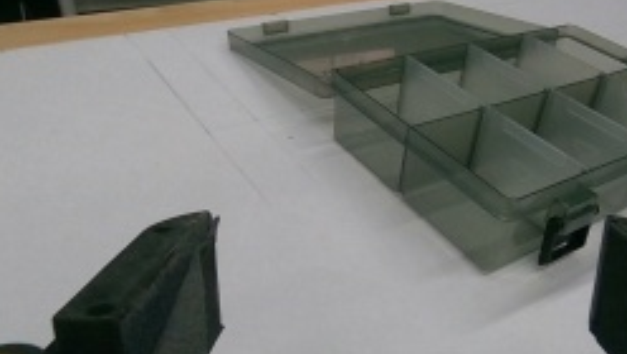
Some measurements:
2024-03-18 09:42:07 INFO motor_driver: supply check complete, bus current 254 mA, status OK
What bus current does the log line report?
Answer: The log line reports a bus current of 254 mA.
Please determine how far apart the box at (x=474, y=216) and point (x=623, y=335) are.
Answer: 14.8 cm
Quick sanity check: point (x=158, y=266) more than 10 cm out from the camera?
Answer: No
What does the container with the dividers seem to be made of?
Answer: It seems to be made of see-through plastic.
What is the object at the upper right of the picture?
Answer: An open compartment box
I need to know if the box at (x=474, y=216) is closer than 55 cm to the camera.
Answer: Yes
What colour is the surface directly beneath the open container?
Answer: White
